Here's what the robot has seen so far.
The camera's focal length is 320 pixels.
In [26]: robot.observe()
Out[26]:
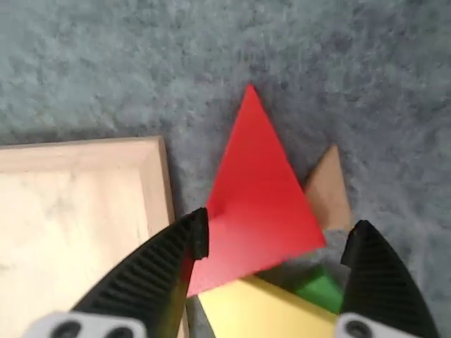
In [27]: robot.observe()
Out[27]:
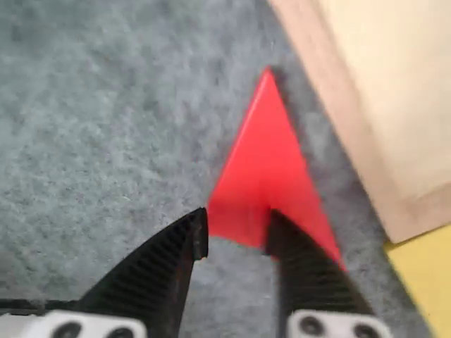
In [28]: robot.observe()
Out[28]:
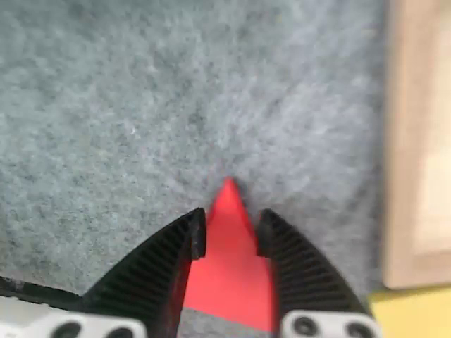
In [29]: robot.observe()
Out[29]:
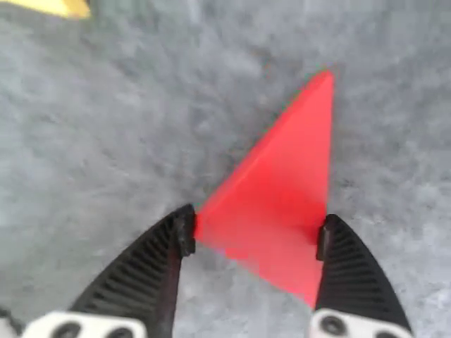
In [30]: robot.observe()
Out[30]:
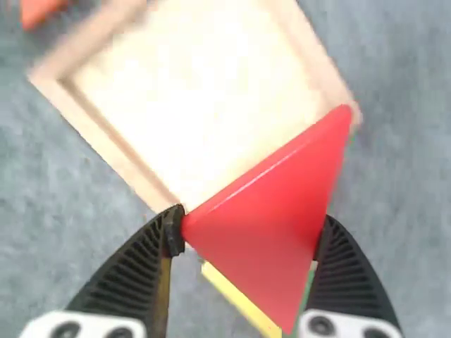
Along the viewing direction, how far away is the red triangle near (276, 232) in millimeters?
114 millimetres.

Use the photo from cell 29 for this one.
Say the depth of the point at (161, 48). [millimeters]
101 millimetres.

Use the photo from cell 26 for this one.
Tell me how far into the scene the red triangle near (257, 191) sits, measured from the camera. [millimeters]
130 millimetres.

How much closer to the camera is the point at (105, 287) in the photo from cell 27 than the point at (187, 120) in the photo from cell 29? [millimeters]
27 millimetres.

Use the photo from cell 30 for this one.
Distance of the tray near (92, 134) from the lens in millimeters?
165 millimetres.

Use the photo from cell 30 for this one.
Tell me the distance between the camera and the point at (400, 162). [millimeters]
197 millimetres.

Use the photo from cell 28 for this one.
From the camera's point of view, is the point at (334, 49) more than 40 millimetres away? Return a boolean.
True

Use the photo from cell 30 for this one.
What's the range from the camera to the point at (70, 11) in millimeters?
153 millimetres.

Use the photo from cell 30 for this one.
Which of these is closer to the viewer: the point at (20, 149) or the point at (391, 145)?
The point at (20, 149).

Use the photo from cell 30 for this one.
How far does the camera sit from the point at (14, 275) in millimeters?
183 millimetres.

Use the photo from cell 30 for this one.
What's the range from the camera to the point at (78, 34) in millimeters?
153 millimetres.

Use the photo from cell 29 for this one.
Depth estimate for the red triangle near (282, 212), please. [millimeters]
117 millimetres.

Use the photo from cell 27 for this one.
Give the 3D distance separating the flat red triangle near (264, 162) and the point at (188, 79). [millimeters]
41 millimetres.

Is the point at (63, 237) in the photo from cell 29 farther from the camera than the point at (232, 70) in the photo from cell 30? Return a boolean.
False

